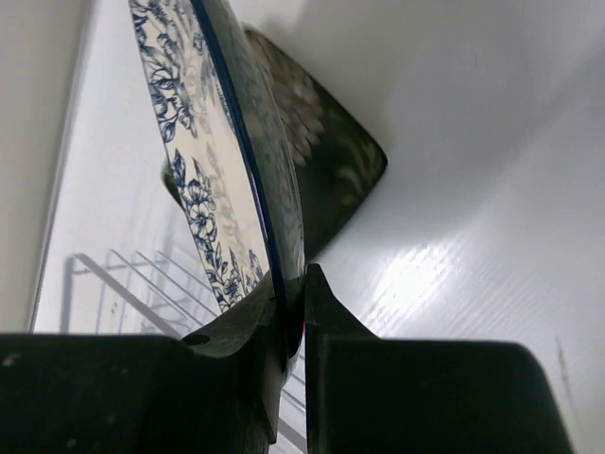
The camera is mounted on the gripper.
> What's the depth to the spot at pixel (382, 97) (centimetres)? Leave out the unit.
29.4
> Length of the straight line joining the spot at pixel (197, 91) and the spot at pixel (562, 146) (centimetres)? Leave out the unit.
23.0
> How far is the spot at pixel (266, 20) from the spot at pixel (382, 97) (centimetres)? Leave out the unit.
13.8
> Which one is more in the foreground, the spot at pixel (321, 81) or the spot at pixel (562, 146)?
spot at pixel (562, 146)
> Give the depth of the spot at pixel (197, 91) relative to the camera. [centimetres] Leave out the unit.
20.2
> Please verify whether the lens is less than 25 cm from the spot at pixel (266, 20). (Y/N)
N
